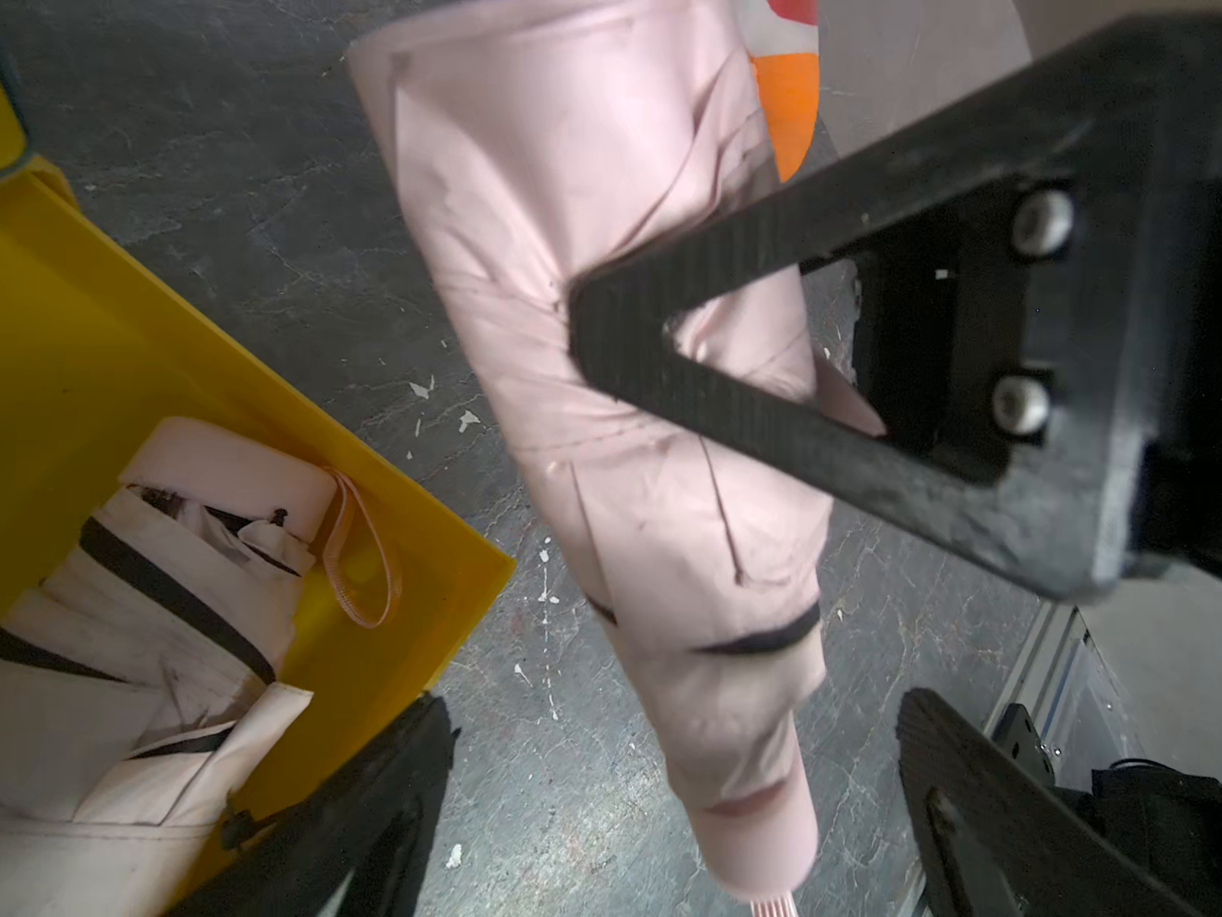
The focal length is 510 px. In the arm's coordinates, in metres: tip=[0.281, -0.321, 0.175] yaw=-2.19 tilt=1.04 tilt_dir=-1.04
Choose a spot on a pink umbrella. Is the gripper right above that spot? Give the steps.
Pink umbrella: pixel (641, 556)
Where the gripper would land: (666, 728)
Error right in the picture ≈ -0.016 m
Error up in the picture ≈ 0.026 m
Picture right, in the arm's axes = (cos(yaw), sin(yaw)) = (cos(-2.19), sin(-2.19)) = (-0.580, -0.814)
Picture up, in the arm's axes = (-sin(yaw), cos(yaw)) = (0.814, -0.580)
Move = error right × picture right + error up × picture up = -0.016 × (-0.580, -0.814) + 0.026 × (0.814, -0.580) = (0.030, -0.002) m
Goal = tip + move = (0.281, -0.321) + (0.030, -0.002) = (0.311, -0.323) m
Distance to move = √(0.030² + (-0.002)²) = 0.030 m
Lined up (within 0.02 m)? 0.030 ≥ 0.02, so no
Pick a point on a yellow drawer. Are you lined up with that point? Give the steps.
Yellow drawer: pixel (102, 318)
Where the gripper would land: (666, 728)
Error right in the picture ≈ -0.142 m
Error up in the picture ≈ 0.118 m
Picture right, in the arm's axes = (cos(yaw), sin(yaw)) = (cos(-2.19), sin(-2.19)) = (-0.580, -0.814)
Picture up, in the arm's axes = (-sin(yaw), cos(yaw)) = (0.814, -0.580)
Move = error right × picture right + error up × picture up = -0.142 × (-0.580, -0.814) + 0.118 × (0.814, -0.580) = (0.178, 0.047) m
Goal = tip + move = (0.281, -0.321) + (0.178, 0.047) = (0.459, -0.274) m
Distance to move = √(0.178² + 0.047²) = 0.184 m
Lined up (within 0.02 m)? 0.184 ≥ 0.02, so no
